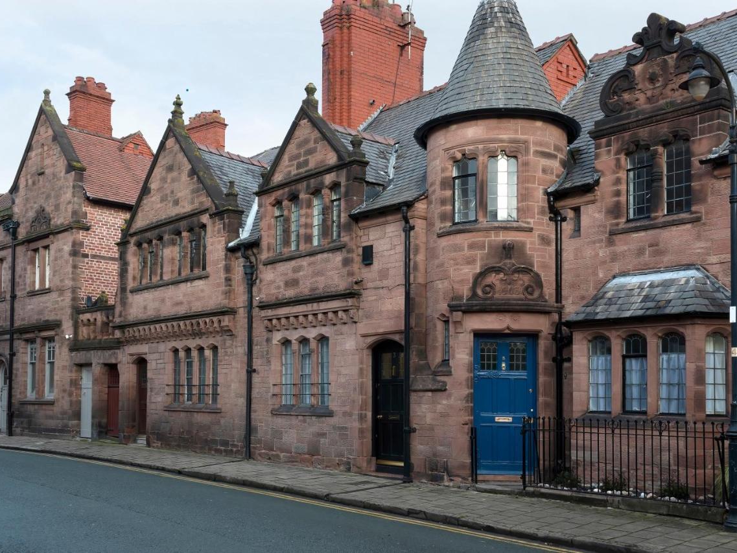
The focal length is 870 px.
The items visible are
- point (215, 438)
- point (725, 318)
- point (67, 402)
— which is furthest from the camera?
point (67, 402)

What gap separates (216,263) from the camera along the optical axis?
25.2 m

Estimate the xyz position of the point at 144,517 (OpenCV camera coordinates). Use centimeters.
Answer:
(-351, 377, 1368)

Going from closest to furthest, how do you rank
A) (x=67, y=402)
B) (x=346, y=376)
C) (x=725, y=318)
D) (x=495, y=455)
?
1. (x=725, y=318)
2. (x=495, y=455)
3. (x=346, y=376)
4. (x=67, y=402)

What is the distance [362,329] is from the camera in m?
20.4

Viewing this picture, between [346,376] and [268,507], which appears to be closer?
[268,507]

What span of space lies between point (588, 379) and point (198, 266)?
13.7 metres

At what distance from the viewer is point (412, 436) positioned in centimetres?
1865

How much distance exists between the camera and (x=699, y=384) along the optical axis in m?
14.4

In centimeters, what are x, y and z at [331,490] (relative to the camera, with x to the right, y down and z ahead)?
(-72, 415, 1695)

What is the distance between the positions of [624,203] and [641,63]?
2.65 m

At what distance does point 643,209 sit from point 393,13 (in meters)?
15.5

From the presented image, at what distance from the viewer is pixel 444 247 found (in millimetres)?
18335

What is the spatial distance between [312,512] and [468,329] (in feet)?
17.0

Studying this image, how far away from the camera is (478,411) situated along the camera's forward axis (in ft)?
57.8

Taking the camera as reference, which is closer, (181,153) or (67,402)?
(181,153)

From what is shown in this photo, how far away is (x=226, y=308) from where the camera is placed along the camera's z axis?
80.0 ft

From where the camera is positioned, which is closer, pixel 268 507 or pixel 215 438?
pixel 268 507

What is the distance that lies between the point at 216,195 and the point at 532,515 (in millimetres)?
14970

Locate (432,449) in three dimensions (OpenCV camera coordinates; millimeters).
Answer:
(1317, 3589, 18159)

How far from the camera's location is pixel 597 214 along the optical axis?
56.4 feet

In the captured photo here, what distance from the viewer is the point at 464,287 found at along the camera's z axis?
702 inches

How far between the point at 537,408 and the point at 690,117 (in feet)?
20.7
